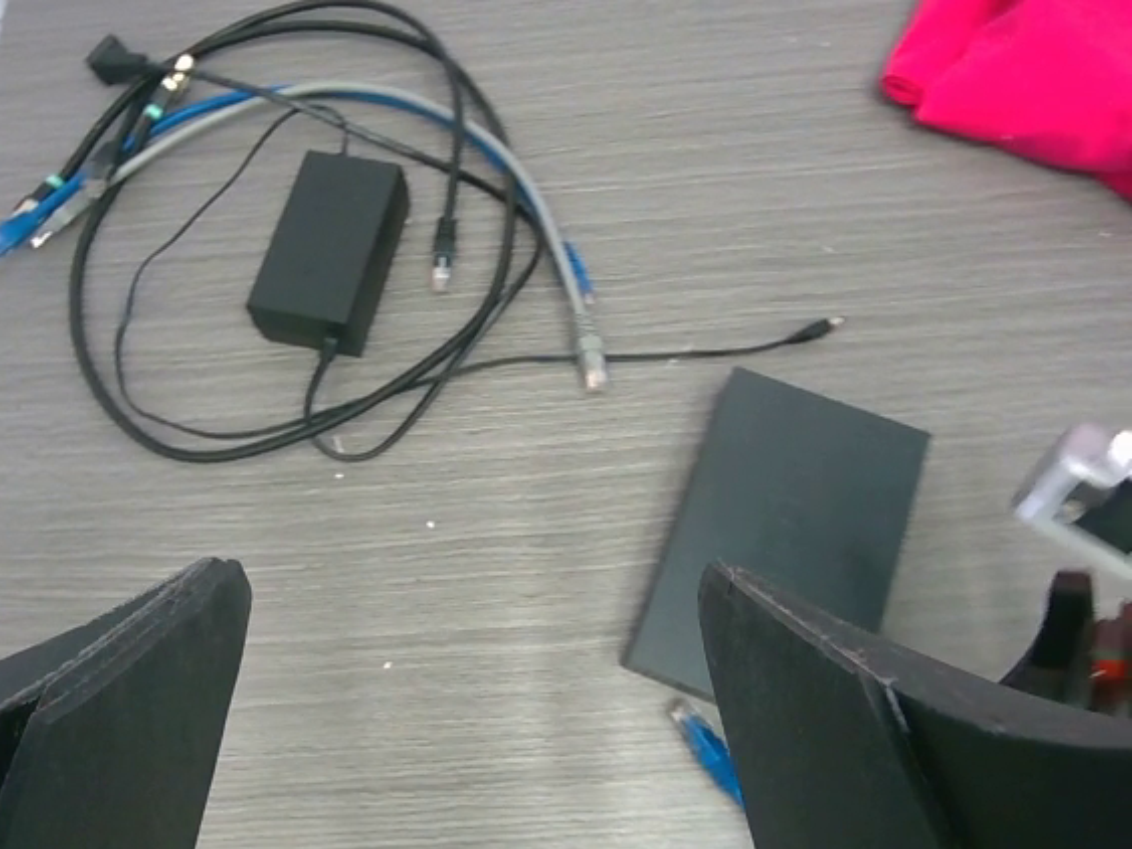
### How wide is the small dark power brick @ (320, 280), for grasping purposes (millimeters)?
around 63 mm

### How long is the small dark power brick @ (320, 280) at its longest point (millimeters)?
around 108 mm

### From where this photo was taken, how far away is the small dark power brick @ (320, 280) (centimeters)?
around 41 cm

